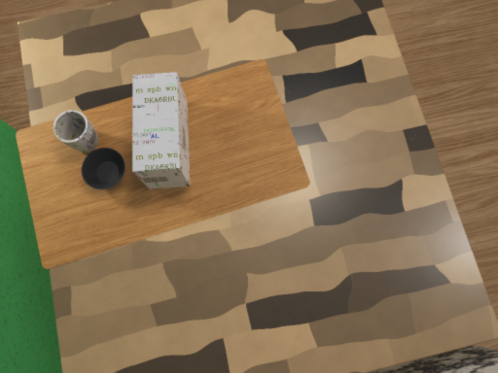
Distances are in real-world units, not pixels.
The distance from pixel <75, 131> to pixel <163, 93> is 218 mm.
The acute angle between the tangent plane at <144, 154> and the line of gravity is 90°.
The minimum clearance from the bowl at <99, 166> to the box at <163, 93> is 38 mm.
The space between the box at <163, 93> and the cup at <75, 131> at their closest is 90 mm.
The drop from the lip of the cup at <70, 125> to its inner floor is 71 mm.
